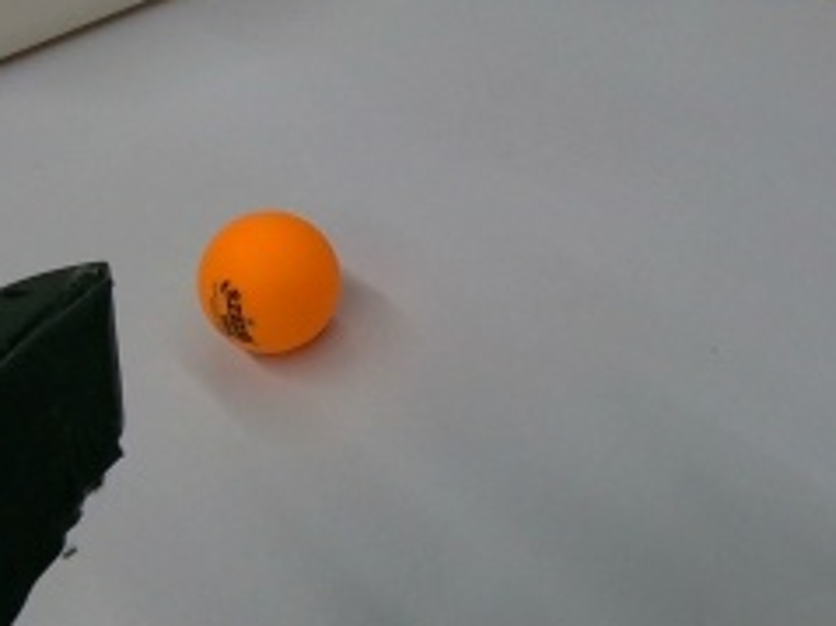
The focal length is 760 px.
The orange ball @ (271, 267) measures 39mm across.
